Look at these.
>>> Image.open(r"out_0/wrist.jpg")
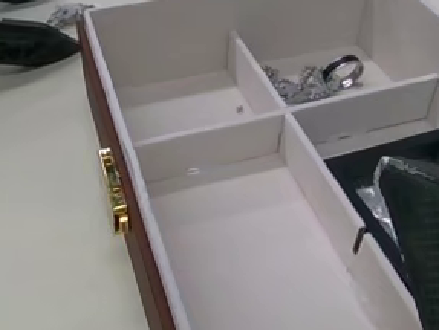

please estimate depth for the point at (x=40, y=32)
The z-distance from the camera to the point at (x=40, y=32) is 0.345 m.
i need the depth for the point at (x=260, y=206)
The z-distance from the camera to the point at (x=260, y=206) is 0.277 m.
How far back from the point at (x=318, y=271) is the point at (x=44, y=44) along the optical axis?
The point at (x=44, y=44) is more remote from the camera than the point at (x=318, y=271) by 0.093 m.
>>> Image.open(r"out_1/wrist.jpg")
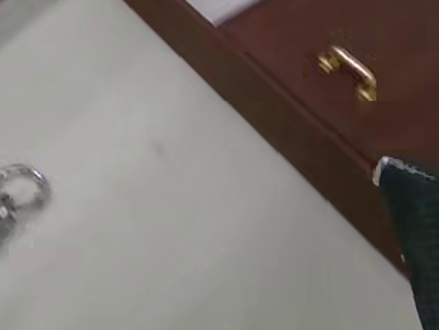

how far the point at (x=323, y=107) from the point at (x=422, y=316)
The point at (x=323, y=107) and the point at (x=422, y=316) sit about 0.090 m from each other.
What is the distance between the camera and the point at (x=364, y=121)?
The point at (x=364, y=121) appears at a camera distance of 0.174 m.
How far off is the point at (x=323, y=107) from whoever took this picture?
Looking through the camera, the point at (x=323, y=107) is about 0.177 m away.
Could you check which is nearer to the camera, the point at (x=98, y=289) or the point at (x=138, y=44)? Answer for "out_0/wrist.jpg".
Looking at the point at (x=98, y=289) and the point at (x=138, y=44), the camera sits closer to the point at (x=98, y=289).
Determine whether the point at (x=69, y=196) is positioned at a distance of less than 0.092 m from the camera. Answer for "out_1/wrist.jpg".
No.
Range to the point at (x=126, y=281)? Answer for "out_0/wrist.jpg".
Measured from the camera, the point at (x=126, y=281) is 0.254 m away.
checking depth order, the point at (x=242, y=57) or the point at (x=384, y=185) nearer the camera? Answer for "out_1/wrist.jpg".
Depth-wise, of the point at (x=242, y=57) and the point at (x=384, y=185), the nearer is the point at (x=384, y=185).
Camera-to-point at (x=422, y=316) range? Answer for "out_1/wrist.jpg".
The point at (x=422, y=316) lies at roughly 0.096 m from the camera.
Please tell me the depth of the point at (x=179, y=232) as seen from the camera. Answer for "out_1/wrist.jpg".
The distance from the camera to the point at (x=179, y=232) is 0.187 m.
